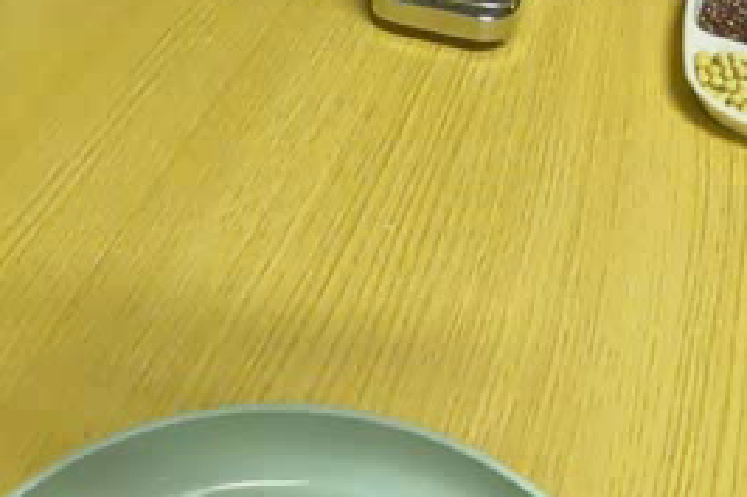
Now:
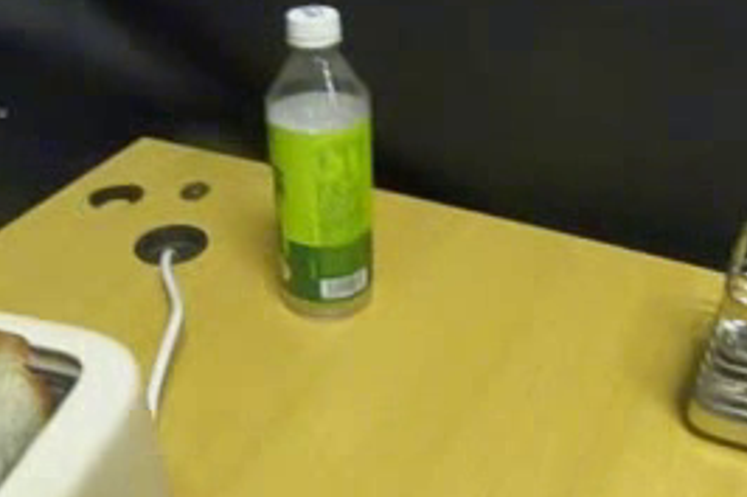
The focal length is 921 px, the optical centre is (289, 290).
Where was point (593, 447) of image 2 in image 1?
[264, 45]
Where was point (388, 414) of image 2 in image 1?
[45, 46]
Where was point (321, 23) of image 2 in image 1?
out of view
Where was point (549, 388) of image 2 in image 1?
[222, 11]
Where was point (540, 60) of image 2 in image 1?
out of view
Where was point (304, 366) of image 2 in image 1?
out of view
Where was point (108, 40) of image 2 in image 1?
out of view
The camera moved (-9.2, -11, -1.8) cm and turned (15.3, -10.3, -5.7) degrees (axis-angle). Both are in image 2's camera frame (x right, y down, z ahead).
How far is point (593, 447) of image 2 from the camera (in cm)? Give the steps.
In image 1: (264, 45)
Lens distortion: too large to triangulate
Estimated depth ~ 49.0 cm
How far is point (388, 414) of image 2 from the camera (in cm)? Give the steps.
In image 1: (45, 46)
Lens distortion: too large to triangulate
Estimated depth ~ 52.6 cm
